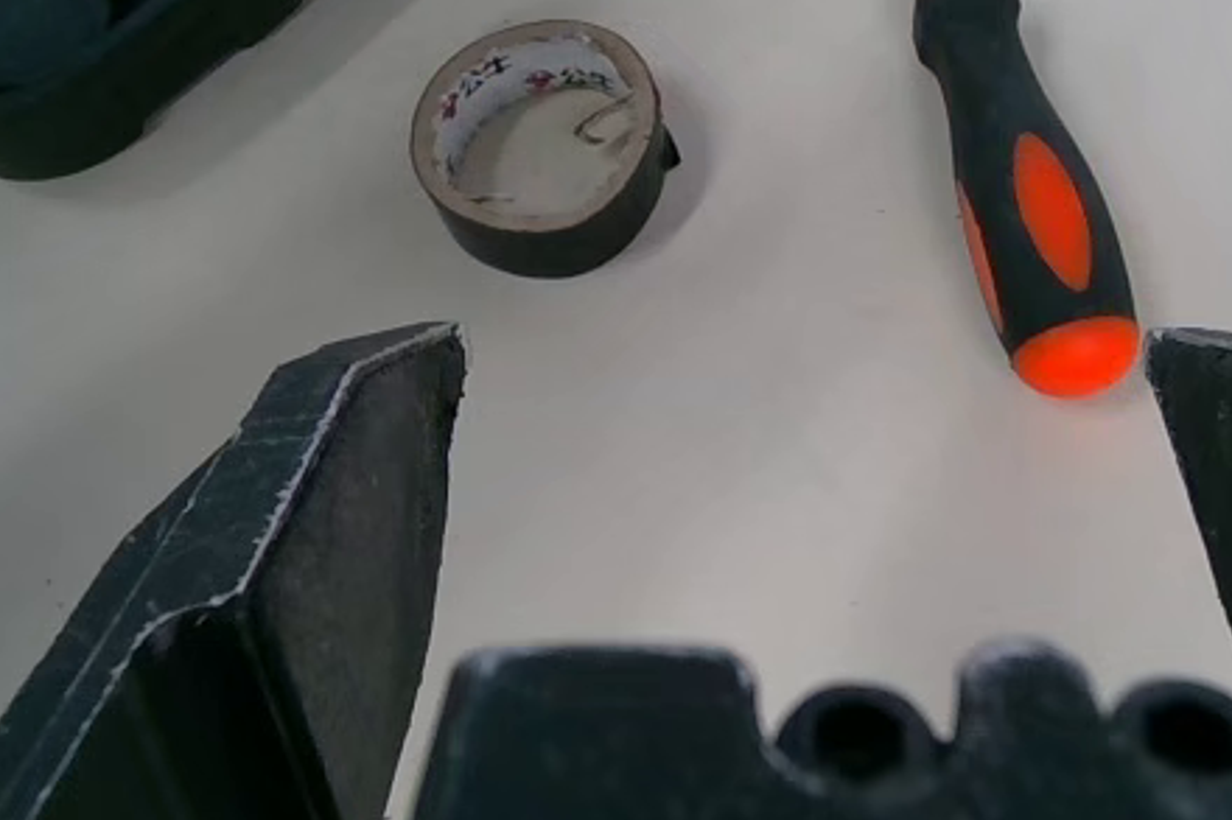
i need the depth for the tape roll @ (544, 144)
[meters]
0.234

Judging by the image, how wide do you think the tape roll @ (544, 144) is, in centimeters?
5.0

